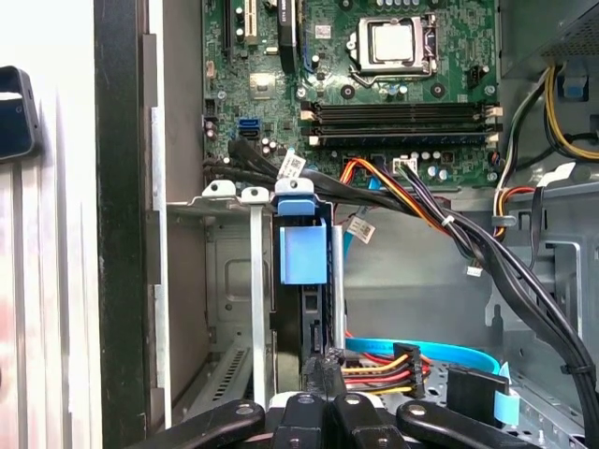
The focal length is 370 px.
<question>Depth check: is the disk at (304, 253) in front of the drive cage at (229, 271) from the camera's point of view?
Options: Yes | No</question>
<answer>Yes</answer>
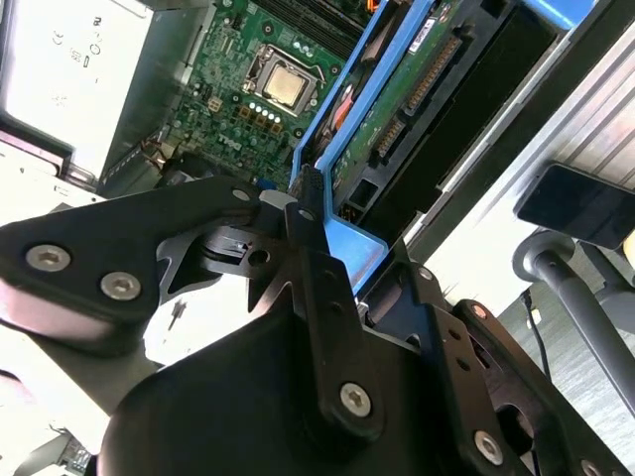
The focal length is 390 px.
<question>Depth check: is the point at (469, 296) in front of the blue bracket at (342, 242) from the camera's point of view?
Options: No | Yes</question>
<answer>No</answer>
